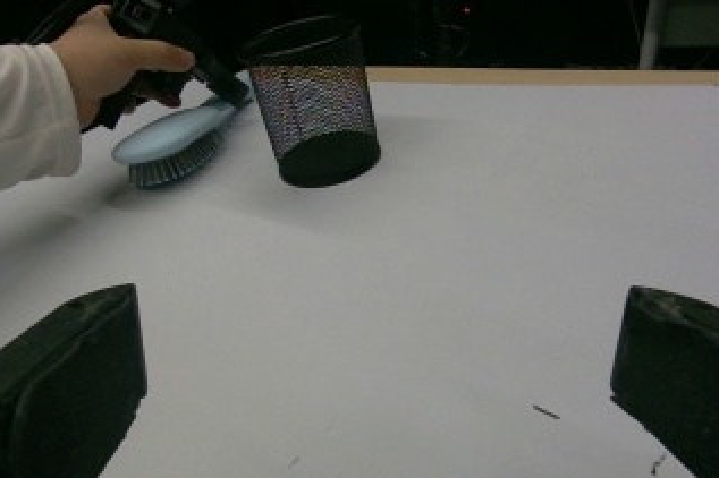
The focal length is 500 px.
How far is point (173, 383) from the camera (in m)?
0.24
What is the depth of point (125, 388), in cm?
8.0
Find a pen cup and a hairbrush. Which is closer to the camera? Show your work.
Pen cup: at (302, 60), depth ≈ 30.8 cm
Hairbrush: at (171, 148), depth ≈ 40.0 cm
Comparison: 30.8 < 40.0
Closer: pen cup
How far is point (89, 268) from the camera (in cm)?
34.9
